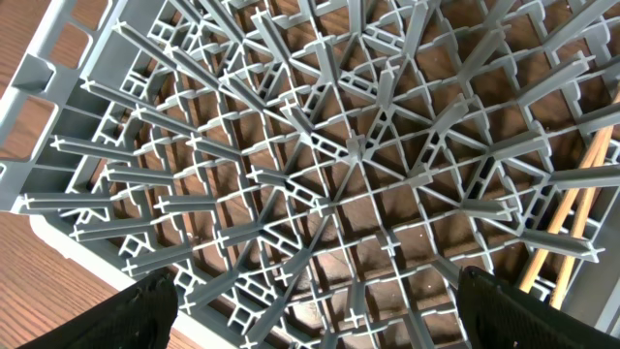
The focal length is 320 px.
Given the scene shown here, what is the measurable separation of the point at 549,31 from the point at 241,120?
11.85 inches

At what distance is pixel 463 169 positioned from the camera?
0.282 meters

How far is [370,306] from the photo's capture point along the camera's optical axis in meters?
0.293

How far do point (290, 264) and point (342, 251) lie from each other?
0.054 metres

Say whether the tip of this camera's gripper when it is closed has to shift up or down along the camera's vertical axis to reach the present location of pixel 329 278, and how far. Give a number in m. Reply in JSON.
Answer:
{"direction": "down", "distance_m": 0.066}

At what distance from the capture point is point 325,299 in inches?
11.71

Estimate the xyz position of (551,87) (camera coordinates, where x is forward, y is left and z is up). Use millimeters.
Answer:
(231, -178, 65)

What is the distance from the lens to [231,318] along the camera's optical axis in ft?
1.039

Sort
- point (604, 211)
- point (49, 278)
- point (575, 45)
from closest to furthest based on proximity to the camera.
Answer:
point (604, 211)
point (575, 45)
point (49, 278)

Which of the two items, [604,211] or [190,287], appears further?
[190,287]

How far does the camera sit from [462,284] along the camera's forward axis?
9.0cm

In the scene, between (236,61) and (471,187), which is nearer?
(471,187)

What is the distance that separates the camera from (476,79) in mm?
290

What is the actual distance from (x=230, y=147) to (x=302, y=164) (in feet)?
0.239

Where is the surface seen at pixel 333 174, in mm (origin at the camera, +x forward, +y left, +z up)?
(307, -21, 0)

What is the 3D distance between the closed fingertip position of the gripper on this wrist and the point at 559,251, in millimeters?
208

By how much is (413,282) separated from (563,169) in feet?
0.537

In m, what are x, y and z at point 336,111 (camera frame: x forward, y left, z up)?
(0.310, -0.024, 0.062)

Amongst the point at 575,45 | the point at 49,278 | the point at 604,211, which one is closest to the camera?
the point at 604,211

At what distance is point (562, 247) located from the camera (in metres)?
0.208

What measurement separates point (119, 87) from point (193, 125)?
97 millimetres

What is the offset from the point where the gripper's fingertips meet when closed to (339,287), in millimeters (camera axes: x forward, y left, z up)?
(200, -27, -72)

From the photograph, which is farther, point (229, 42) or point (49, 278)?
point (49, 278)

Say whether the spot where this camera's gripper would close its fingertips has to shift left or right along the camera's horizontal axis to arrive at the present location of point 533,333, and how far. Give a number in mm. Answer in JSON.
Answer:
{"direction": "right", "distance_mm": 45}

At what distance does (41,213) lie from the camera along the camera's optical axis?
1.118 ft

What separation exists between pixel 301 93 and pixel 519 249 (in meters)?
0.245

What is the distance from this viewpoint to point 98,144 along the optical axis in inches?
11.86
